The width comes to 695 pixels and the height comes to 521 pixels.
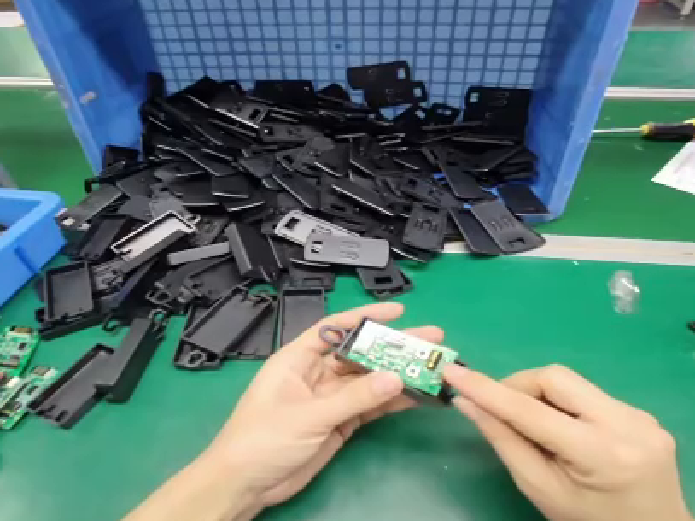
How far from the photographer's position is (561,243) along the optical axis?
50.9 cm

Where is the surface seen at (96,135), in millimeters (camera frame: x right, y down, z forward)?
(-252, -166, 518)

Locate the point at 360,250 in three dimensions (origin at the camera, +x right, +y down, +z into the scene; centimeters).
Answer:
(1.1, -1.3, 46.5)

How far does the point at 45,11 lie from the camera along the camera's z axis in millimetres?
406

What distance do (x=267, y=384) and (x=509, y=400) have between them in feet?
0.41

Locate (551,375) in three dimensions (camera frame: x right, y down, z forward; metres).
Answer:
(0.096, 0.070, 0.274)

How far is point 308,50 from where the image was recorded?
0.56m

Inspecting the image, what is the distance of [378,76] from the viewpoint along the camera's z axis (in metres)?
0.58

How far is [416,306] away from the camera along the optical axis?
45.8cm

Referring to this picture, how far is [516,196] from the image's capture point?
21.28 inches

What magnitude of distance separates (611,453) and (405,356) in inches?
4.31

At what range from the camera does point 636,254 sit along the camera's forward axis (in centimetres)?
49.2

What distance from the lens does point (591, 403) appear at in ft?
0.87

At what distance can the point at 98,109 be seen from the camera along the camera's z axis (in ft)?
1.67
